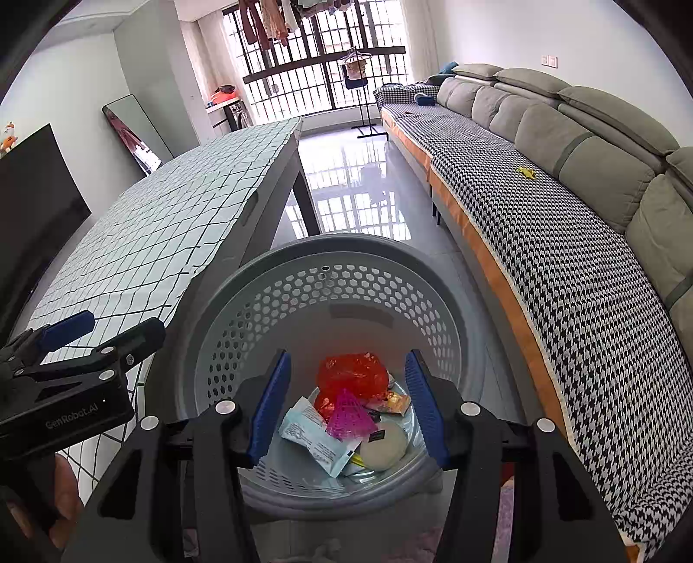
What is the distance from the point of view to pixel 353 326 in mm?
358

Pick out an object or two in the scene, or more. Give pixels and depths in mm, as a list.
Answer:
- red plastic bag (351, 370): 361 mm
- grey perforated basket (329, 256): 292 mm
- white-blue wrapper (314, 438): 317 mm

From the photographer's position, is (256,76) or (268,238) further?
(256,76)

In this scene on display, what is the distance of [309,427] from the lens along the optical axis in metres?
0.33

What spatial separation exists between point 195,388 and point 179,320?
6.4 centimetres

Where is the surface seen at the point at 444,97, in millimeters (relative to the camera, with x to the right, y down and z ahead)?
(880, -1797, 1807)

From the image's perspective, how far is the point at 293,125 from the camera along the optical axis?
659mm

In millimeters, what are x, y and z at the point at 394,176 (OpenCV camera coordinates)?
(367, -936, 1927)

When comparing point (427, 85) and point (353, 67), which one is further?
point (353, 67)

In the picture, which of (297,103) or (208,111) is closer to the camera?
(208,111)

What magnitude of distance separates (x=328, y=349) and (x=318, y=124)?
3.68 meters

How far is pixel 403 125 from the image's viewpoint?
1.46 meters

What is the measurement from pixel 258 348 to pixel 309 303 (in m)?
0.09

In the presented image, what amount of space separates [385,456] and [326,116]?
12.549ft

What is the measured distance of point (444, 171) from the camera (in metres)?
0.93

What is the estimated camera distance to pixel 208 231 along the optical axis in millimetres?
301

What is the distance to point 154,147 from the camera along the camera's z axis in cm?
167.4

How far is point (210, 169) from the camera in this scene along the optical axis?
525 millimetres
